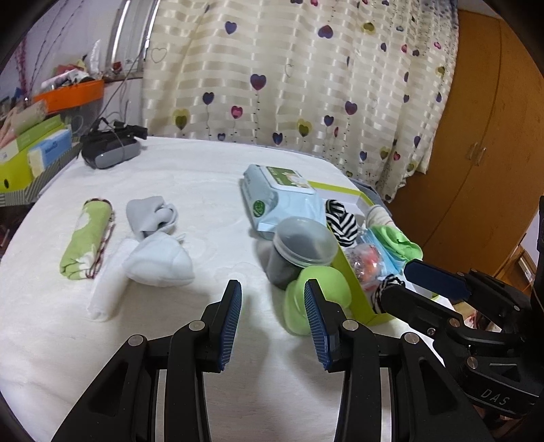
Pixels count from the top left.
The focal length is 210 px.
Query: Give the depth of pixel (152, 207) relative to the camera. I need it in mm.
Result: 198 mm.
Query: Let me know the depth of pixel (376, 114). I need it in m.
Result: 0.765 m.
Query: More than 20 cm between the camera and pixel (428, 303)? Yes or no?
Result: No.
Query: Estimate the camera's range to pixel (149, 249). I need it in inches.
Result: 6.7 in.
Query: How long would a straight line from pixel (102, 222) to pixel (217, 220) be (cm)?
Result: 16.3 cm.
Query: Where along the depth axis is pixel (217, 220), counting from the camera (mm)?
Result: 294 mm.
